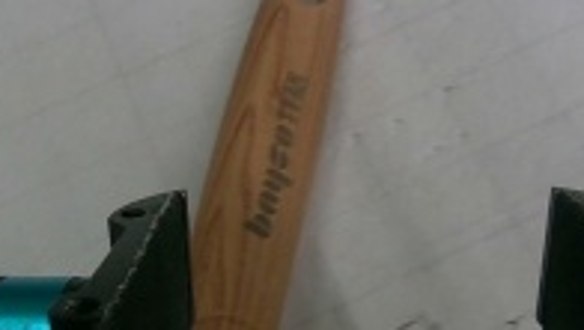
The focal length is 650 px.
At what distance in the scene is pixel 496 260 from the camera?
0.145 metres

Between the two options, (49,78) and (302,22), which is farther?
(49,78)

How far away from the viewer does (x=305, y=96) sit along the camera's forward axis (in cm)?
14.5

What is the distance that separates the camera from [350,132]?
0.522 ft

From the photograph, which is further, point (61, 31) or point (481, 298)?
point (61, 31)

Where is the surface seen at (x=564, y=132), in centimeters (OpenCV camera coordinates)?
(6.5, -0.8, 15.3)

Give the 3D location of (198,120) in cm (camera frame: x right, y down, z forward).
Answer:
(-2.3, -1.1, 16.4)

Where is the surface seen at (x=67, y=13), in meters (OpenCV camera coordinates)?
(-0.061, -0.041, 0.179)

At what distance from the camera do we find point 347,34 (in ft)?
0.551

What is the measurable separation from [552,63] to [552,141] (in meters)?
0.020

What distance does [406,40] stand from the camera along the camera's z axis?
16.6 cm

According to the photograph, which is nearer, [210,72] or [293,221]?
[293,221]

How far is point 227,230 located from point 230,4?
0.233 feet

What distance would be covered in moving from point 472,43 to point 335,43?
1.40 inches

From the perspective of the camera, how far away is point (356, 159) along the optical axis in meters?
0.157

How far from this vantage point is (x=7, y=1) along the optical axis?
182 millimetres

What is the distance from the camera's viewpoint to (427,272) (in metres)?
0.146

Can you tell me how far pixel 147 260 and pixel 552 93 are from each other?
115 mm

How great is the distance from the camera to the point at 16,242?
0.520 ft

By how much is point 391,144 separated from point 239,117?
1.53 inches

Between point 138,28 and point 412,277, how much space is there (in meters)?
0.096
